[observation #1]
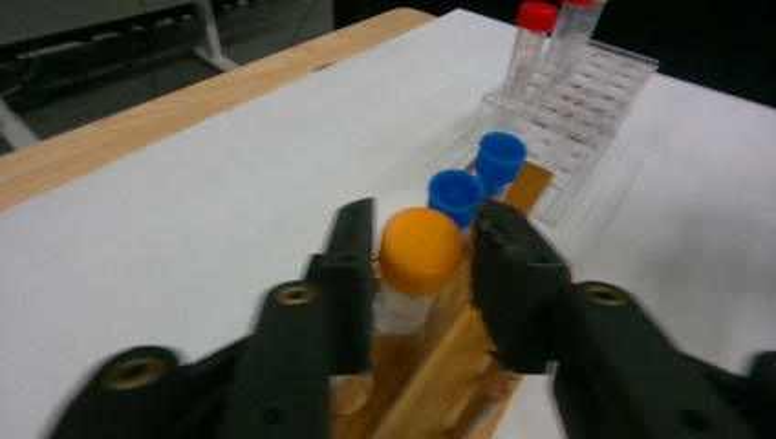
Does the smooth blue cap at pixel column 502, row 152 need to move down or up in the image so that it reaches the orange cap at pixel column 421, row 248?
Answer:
down
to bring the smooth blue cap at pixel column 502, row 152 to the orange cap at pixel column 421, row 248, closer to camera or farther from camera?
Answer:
closer
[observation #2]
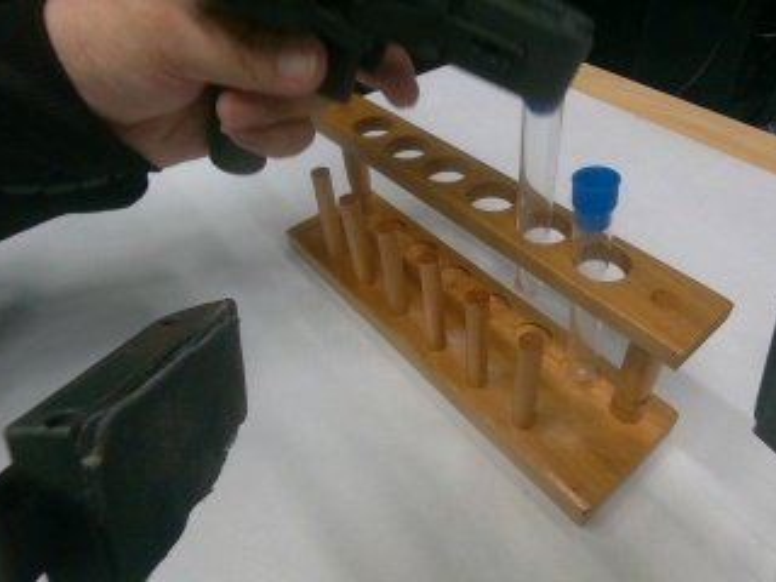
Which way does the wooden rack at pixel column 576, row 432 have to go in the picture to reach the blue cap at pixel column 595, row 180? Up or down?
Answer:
up
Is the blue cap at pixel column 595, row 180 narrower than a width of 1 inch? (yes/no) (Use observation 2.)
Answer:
yes
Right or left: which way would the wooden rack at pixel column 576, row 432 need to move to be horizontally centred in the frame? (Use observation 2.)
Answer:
left
